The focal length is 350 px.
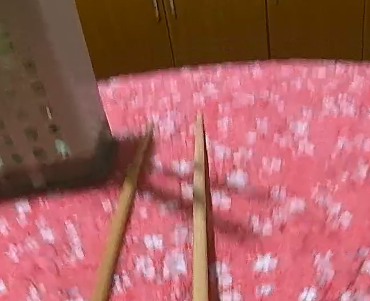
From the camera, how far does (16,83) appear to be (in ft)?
0.62

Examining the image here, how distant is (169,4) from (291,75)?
1.06 metres

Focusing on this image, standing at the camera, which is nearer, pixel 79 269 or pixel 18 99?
pixel 79 269

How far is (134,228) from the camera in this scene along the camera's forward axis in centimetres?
19.0

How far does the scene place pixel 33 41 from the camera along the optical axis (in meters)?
0.17

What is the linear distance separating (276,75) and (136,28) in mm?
1093

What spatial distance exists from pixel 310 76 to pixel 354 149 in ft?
0.41

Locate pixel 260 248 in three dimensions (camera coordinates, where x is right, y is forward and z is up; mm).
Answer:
(37, 166, -48)

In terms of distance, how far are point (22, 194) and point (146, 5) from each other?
118.2 centimetres

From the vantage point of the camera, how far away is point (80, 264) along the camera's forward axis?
17.4 cm

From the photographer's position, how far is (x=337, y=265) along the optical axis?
15.0 cm

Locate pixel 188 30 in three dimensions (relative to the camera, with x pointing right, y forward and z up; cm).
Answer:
(0.9, 132.6, 47.3)

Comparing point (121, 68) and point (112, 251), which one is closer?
point (112, 251)

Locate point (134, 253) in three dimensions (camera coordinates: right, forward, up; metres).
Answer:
(-0.026, 0.176, -0.053)

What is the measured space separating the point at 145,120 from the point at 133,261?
0.14m

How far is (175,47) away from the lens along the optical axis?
1.36m

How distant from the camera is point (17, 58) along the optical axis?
17.8cm

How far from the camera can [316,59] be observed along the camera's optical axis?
1394 millimetres

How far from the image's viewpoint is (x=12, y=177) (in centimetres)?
23.0

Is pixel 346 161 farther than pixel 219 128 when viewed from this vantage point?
No

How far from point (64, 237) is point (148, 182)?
0.206 feet

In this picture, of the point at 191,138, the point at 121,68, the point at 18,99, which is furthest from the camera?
the point at 121,68

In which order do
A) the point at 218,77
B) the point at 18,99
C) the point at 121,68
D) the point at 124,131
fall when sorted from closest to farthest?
1. the point at 18,99
2. the point at 124,131
3. the point at 218,77
4. the point at 121,68
